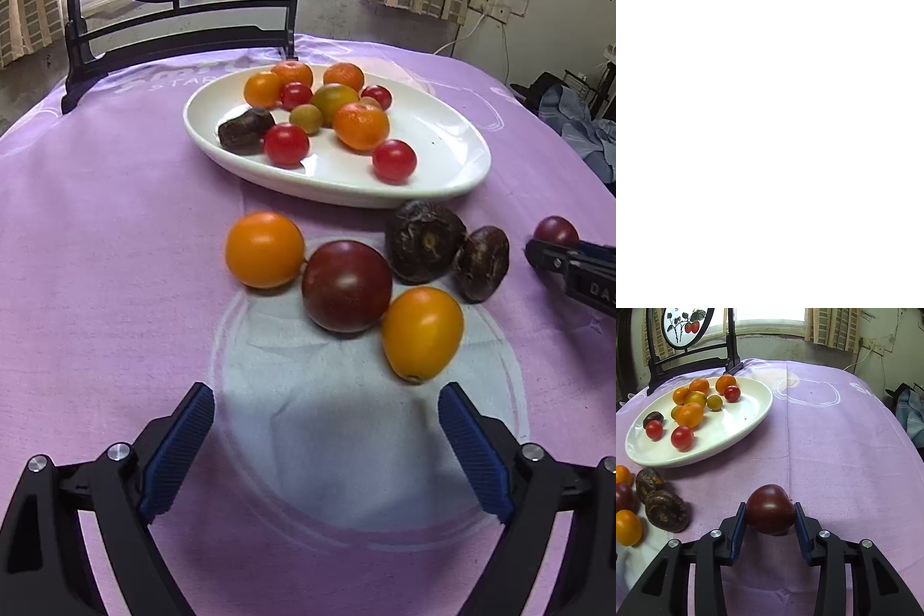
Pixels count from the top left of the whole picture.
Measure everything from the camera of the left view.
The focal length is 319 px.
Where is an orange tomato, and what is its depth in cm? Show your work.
Pixel: (263, 249)
Edge pixels: (224, 250), (305, 250)
Size in the image = 305 - 224 = 81 px
Actual size ≈ 3.8 cm
Depth = focal length * actual size / size in the image = 319 * 3.8 / 81 = 15.0 cm
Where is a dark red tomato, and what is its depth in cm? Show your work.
Pixel: (346, 285)
Edge pixels: (333, 332), (359, 242)
Size in the image = sqrt((359 - 333)^2 + (332 - 242)^2) = 94 px
Actual size ≈ 4.1 cm
Depth = focal length * actual size / size in the image = 319 * 4.1 / 94 = 13.9 cm
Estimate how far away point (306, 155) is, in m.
0.200
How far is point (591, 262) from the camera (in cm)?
12.9
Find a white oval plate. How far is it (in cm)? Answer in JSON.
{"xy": [432, 170], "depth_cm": 23.4}
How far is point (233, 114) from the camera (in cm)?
24.3
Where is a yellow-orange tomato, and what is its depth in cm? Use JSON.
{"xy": [422, 332], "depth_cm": 12.3}
